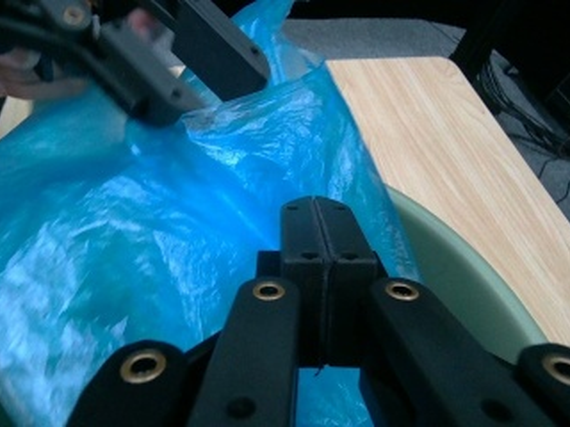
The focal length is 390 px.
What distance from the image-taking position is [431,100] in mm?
516

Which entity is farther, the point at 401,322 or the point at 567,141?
the point at 567,141

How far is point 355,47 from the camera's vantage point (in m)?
1.458

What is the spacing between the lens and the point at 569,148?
4.739ft

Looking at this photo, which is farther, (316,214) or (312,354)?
(316,214)

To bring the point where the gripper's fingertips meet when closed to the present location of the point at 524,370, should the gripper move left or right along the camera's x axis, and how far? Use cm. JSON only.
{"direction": "right", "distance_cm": 2.9}

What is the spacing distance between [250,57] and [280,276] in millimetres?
86

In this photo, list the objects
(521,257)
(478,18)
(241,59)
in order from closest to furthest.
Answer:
(241,59), (521,257), (478,18)

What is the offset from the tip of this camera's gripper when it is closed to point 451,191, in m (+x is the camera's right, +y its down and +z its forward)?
(0.179, -0.031, 0.321)

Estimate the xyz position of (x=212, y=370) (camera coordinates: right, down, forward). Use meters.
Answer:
(-0.010, 0.022, 0.053)

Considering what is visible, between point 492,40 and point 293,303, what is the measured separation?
155.8 centimetres

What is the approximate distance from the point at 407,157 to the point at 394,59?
188mm

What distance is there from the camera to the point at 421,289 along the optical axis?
0.074m

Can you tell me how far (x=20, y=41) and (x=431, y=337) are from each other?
0.413 ft

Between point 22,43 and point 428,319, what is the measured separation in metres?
0.124

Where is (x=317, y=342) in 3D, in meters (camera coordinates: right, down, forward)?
(0.007, 0.027, 0.081)

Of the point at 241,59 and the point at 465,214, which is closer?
the point at 241,59

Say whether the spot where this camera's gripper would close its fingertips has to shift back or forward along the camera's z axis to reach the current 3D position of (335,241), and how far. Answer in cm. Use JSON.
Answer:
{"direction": "back", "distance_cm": 2.6}

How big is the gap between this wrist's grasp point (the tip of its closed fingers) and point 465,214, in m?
0.359

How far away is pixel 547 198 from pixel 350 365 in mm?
470

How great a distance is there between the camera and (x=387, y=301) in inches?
2.73

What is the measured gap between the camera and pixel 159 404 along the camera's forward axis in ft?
0.163

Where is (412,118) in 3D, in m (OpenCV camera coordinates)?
(0.160, -0.120, 0.491)

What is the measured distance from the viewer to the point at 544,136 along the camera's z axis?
1441 millimetres

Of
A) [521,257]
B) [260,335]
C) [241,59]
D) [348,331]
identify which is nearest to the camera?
[260,335]

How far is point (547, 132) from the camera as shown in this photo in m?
1.433

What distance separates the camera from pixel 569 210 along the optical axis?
1.312 m
